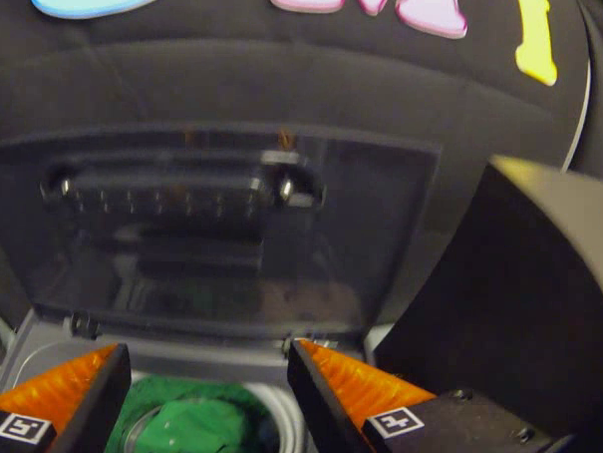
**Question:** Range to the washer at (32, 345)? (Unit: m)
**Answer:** It's 0.235 m away.

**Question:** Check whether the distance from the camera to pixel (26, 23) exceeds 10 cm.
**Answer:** Yes.

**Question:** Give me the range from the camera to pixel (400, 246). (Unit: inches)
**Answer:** It's 9.9 in away.

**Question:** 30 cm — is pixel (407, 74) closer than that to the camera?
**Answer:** No.

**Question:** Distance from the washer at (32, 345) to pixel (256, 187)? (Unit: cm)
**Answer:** Roughly 30.5 cm.

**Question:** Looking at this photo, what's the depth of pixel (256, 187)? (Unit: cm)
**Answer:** Looks like 20.3 cm.

